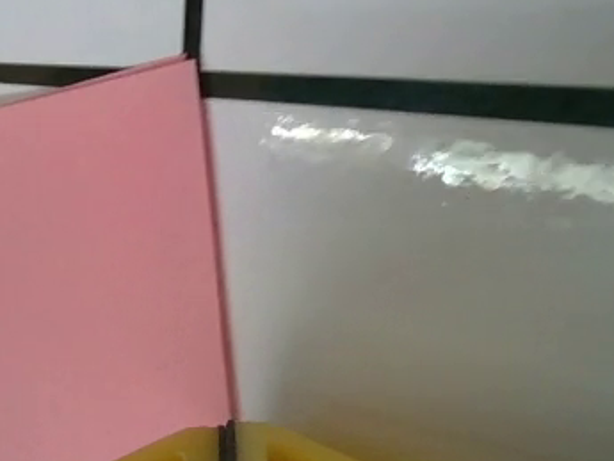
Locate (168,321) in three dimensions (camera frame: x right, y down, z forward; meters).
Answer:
(-0.022, 0.014, 0.111)

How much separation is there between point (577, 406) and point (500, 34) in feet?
0.132

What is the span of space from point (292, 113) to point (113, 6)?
0.039 m

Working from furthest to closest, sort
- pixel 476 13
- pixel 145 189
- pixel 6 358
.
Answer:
pixel 6 358, pixel 145 189, pixel 476 13

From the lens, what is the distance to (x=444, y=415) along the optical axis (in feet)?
0.286

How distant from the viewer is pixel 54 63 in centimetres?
11.9

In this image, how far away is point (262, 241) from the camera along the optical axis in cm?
9.9

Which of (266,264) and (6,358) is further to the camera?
(6,358)

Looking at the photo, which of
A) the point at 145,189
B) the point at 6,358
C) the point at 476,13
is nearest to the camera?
the point at 476,13

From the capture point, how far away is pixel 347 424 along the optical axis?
0.311ft

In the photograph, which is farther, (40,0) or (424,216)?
(40,0)

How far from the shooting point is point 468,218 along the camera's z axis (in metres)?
0.083

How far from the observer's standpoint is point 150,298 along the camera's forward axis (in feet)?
0.369

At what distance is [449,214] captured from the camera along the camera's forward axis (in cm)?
8.4

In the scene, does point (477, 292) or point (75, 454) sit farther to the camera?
point (75, 454)

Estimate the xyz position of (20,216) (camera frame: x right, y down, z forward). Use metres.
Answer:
(-0.055, -0.003, 0.129)

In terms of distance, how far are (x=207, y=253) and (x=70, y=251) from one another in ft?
0.108

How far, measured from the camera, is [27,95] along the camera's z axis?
4.92 inches

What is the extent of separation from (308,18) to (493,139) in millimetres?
29

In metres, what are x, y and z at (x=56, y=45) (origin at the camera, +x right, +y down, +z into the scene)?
(-0.044, -0.033, 0.119)

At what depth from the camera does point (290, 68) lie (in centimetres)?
9.3

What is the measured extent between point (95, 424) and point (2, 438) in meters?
0.032

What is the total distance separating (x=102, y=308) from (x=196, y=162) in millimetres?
34
